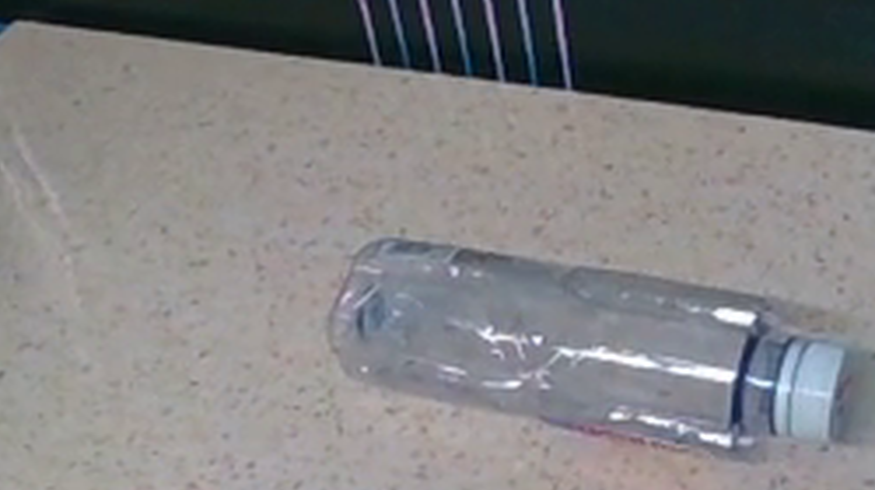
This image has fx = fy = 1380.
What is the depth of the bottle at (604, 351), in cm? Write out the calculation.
True span ≈ 18.2 cm
Edge pixels: (336, 305), (840, 392)
Span in the image = √((840 - 336)² + (392 - 305)²) = 511 px
Distance from the camera = focal length · true span / span in the image = 1380 · 18.2 / 511 = 49.2 cm
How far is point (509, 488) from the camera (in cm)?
48.5
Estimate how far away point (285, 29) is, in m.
0.732
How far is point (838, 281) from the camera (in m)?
0.515
